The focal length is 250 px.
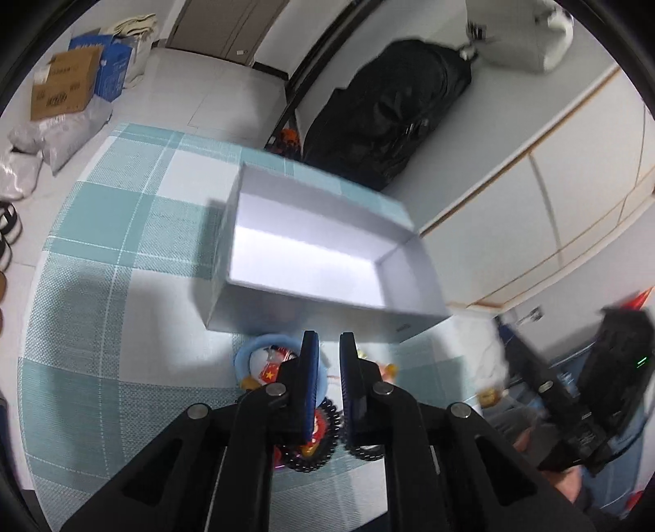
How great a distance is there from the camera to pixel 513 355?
4.62 inches

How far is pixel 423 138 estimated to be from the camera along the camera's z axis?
44.5 centimetres

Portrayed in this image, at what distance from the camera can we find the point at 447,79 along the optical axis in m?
0.317

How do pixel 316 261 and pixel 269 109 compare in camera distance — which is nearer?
pixel 316 261

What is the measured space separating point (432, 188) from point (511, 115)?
23.8 centimetres

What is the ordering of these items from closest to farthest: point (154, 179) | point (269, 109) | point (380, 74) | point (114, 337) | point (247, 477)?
point (247, 477), point (114, 337), point (154, 179), point (380, 74), point (269, 109)

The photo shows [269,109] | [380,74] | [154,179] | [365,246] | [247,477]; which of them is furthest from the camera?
[269,109]

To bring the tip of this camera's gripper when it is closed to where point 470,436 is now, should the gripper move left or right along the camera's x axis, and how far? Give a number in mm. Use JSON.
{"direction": "right", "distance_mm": 42}

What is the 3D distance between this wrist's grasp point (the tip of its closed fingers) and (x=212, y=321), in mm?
69

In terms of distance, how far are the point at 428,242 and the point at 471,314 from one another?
3.442ft

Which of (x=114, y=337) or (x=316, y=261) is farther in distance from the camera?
(x=316, y=261)

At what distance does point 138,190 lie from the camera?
0.158 meters

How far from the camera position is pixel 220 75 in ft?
4.056

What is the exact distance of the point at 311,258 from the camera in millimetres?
229

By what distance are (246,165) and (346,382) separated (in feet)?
0.482

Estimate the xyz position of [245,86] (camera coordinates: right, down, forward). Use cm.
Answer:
(-56.6, -135.1, 131.5)

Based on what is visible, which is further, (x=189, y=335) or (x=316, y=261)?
(x=316, y=261)

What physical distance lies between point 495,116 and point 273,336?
1.738ft

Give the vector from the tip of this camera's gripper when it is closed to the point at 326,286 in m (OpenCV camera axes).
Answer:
(0.000, -0.028, 0.092)

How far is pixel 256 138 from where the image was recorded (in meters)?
1.043

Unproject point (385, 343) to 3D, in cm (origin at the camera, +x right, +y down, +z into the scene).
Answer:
(5.5, 6.1, 22.8)

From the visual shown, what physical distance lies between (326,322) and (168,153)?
0.732 ft

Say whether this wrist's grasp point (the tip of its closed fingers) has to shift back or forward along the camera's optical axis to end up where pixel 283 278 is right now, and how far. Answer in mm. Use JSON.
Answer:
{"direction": "forward", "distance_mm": 71}

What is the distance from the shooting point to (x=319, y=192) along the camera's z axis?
0.616ft

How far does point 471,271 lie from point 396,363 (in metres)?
0.669

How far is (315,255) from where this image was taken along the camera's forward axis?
9.22 inches

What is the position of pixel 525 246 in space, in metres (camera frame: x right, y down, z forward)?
(0.665, -0.111, 0.646)
